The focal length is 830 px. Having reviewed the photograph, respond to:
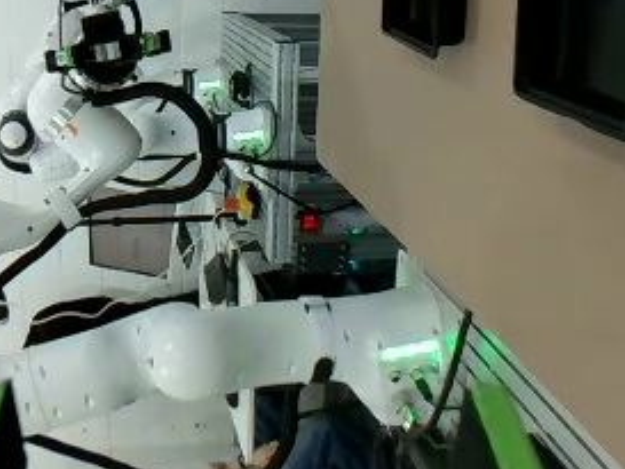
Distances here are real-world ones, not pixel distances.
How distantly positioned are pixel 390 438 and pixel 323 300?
0.296m

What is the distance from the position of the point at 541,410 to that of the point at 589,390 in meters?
0.338

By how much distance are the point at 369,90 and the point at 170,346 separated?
1.242ft

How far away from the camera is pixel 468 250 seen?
0.689 m

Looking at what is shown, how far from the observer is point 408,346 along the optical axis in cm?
105.5

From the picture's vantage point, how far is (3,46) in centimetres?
337.5

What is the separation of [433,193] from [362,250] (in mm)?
1624

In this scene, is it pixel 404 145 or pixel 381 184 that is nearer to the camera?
pixel 404 145

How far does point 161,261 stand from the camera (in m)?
3.290

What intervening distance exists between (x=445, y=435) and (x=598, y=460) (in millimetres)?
313

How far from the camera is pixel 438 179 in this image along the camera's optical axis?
74.0cm

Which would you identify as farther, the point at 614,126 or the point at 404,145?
the point at 404,145

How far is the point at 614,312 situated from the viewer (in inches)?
19.08

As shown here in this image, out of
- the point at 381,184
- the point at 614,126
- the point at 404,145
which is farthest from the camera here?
the point at 381,184

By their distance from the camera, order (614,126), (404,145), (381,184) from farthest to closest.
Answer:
(381,184), (404,145), (614,126)

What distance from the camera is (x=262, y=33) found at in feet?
7.388

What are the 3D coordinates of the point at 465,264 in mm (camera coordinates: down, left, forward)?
(26, -132, 696)

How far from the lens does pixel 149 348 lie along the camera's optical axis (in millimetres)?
971

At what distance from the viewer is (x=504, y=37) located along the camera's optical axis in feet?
1.976

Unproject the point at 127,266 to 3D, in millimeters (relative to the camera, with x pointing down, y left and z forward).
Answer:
(136, 751, 3270)

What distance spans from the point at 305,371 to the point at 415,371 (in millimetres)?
146

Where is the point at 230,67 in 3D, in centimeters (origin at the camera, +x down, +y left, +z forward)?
(-57.2, 27.9, 275.2)
